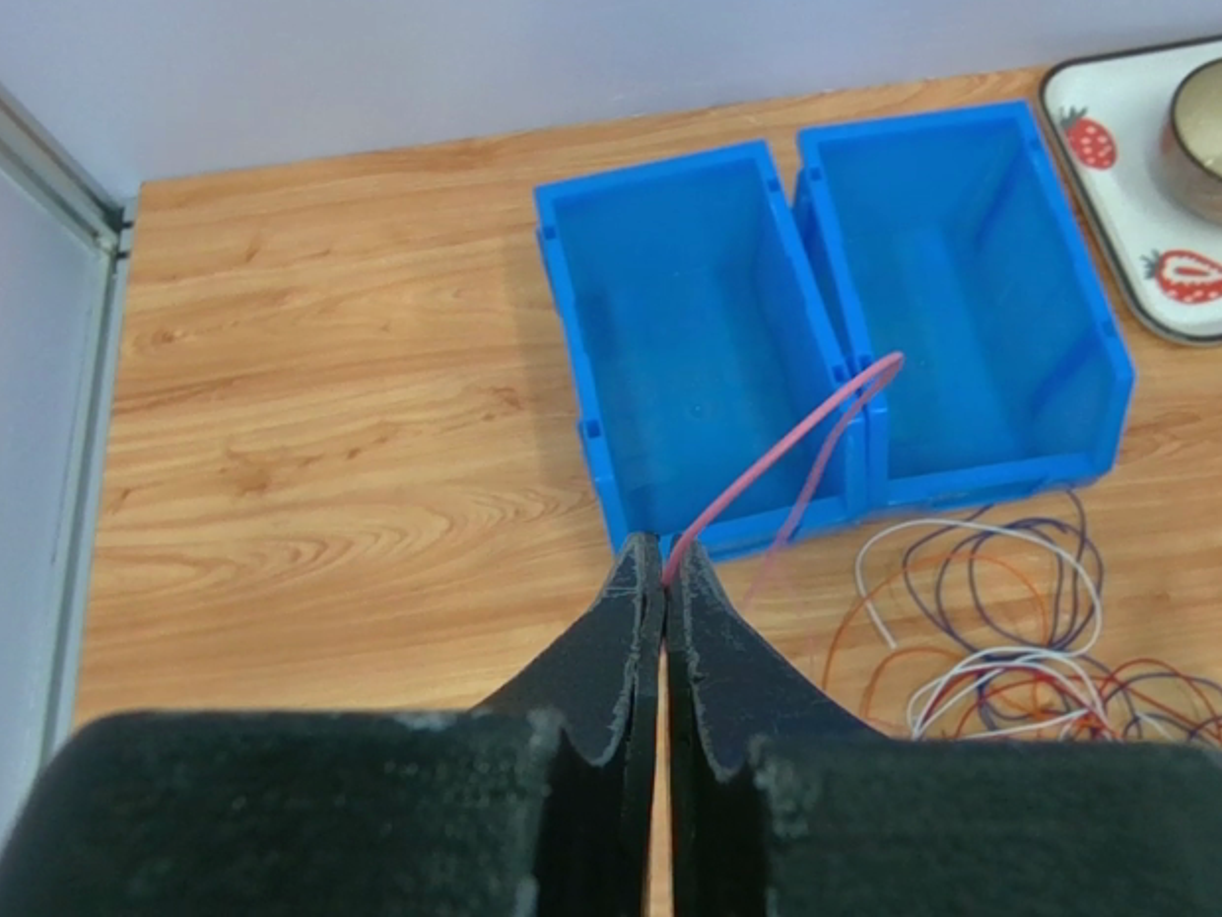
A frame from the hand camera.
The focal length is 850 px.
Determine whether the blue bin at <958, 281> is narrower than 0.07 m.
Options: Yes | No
No
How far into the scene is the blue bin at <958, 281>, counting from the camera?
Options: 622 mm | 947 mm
622 mm
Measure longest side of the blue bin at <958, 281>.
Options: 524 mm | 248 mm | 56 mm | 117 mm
248 mm
